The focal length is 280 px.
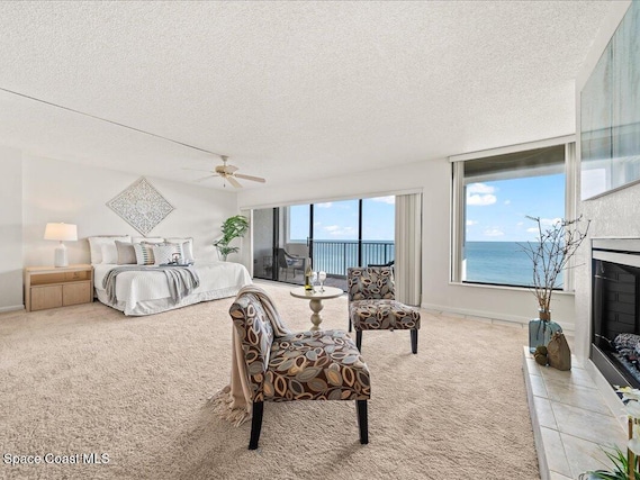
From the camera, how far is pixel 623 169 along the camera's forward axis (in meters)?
1.36

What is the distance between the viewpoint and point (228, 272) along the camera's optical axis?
4990mm

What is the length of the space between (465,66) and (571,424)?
2.23 meters

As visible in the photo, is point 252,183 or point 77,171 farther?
point 252,183

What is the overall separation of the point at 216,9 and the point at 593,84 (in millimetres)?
2262

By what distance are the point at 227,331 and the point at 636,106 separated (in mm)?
3606

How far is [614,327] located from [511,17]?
189 cm

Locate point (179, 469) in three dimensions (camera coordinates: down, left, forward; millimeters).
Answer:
(1076, 661, 1325)

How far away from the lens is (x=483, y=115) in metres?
2.81

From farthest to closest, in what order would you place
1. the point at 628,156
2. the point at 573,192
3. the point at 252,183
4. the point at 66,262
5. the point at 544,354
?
the point at 252,183, the point at 66,262, the point at 573,192, the point at 544,354, the point at 628,156

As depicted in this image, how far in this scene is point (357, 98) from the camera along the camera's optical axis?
2492mm

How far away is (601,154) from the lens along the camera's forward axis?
1.65 metres

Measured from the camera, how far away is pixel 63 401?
6.06 ft

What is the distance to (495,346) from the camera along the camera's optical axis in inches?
113

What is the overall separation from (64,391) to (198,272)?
265cm

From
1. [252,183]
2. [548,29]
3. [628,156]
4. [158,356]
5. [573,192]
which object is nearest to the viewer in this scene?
[628,156]

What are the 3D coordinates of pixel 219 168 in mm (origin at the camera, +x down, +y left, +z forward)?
(-1027, 1433, 4035)

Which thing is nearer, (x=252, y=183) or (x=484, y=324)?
(x=484, y=324)

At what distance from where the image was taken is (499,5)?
1.51 m

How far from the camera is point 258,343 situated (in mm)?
1462

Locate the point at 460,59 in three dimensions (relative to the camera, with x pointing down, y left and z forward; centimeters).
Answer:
(-123, -95, 194)

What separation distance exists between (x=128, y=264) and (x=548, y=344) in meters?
5.61

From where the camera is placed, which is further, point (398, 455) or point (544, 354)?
point (544, 354)
